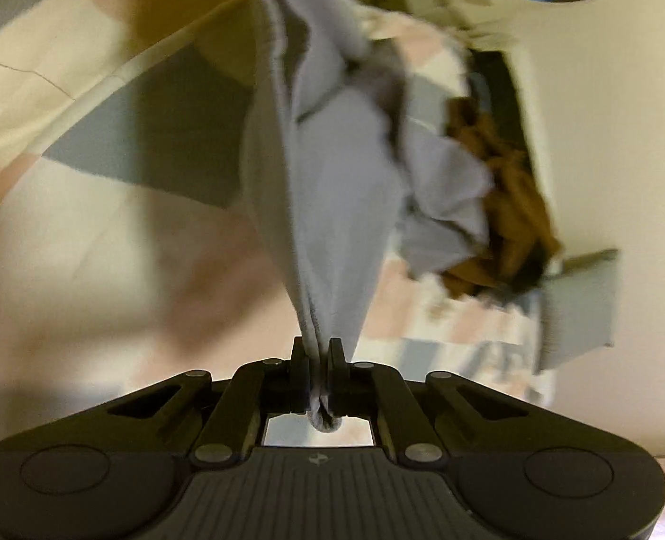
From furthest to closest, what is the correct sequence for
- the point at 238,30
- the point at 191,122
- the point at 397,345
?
the point at 397,345 > the point at 238,30 > the point at 191,122

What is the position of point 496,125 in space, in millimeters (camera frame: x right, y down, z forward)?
(359, -313, 663)

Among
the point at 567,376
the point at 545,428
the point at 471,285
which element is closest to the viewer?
the point at 545,428

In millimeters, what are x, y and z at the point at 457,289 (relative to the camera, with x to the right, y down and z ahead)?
(214, 33, 575)

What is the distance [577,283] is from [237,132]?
1.25 meters

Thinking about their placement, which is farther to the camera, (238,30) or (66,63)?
(238,30)

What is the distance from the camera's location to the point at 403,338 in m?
0.49

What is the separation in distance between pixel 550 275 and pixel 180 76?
1275mm

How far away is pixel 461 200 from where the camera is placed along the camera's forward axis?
1.682 feet

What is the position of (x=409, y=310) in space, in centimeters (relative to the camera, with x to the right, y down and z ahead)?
(11.2, 5.8, 50.3)

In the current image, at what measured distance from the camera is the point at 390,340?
0.46 metres

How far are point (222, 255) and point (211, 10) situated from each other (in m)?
0.20

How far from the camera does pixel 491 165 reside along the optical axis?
574 millimetres

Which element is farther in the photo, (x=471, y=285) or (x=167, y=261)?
(x=471, y=285)

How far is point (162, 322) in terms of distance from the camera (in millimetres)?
191

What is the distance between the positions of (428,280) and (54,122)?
52.9 cm

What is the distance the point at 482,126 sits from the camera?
58.1 centimetres

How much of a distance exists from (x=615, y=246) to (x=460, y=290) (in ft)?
3.31

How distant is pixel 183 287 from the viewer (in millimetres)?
205

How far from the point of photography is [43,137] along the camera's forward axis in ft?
0.41

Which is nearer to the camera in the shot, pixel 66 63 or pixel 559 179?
pixel 66 63

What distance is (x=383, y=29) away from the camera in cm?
48.0

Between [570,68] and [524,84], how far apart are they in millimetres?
250
